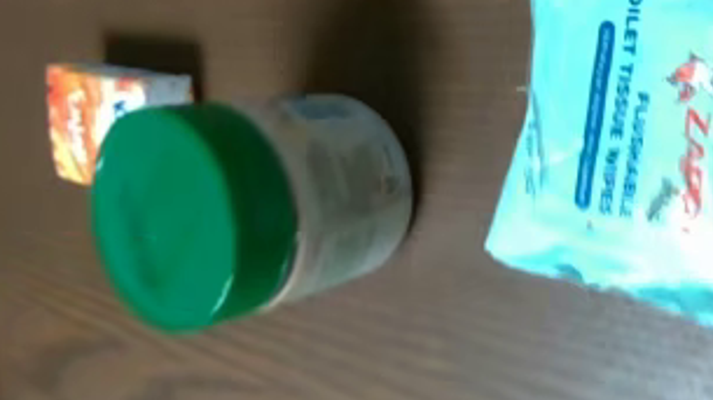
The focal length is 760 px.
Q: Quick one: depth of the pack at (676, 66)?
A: About 174 mm from the camera.
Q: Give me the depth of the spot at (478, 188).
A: I'd estimate 249 mm.
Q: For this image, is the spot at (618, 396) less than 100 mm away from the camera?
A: nope
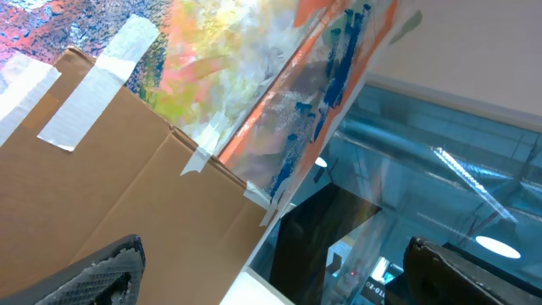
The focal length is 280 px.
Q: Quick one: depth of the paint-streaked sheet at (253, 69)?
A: About 665 mm from the camera.
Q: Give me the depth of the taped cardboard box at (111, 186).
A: I'd estimate 485 mm.
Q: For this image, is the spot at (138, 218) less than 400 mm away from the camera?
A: nope
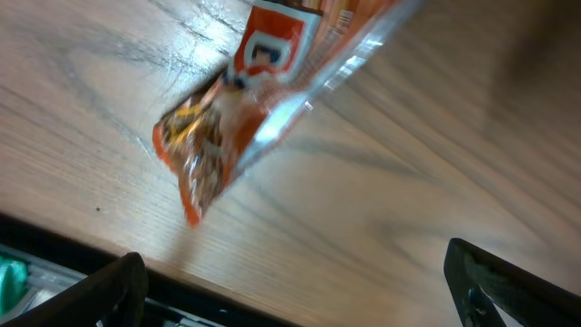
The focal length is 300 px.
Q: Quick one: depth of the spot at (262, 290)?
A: About 243 mm from the camera.
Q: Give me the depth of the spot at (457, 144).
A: I'd estimate 137 mm.
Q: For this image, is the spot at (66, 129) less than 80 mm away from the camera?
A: nope
